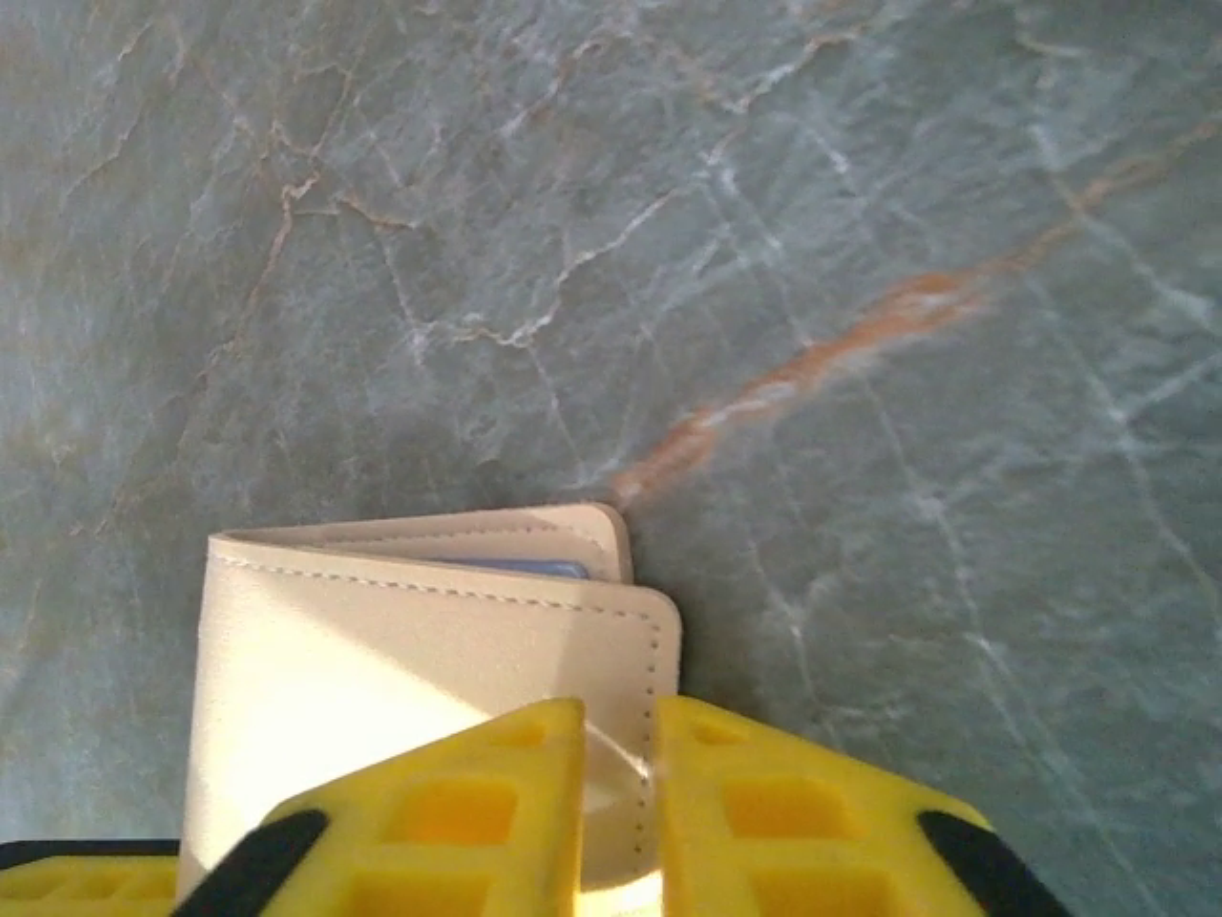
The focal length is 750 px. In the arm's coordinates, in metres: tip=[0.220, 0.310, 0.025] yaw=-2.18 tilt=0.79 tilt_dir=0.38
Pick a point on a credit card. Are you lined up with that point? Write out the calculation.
Credit card: pixel (554, 568)
Going straight down, the gripper lands at: (623, 732)
Error right in the picture ≈ -0.016 m
Error up in the picture ≈ 0.018 m
Picture right, in the arm's axes = (cos(yaw), sin(yaw)) = (cos(-2.18), sin(-2.18)) = (-0.572, -0.820)
Picture up, in the arm's axes = (-sin(yaw), cos(yaw)) = (0.820, -0.572)
Move = error right × picture right + error up × picture up = -0.016 × (-0.572, -0.820) + 0.018 × (0.820, -0.572) = (0.024, 0.003) m
Goal = tip + move = (0.220, 0.310) + (0.024, 0.003) = (0.244, 0.313) m
Length of the move = √(0.024² + 0.003²) = 0.024 m
Lined up (within 0.02 m)? 0.024 ≥ 0.02, so no
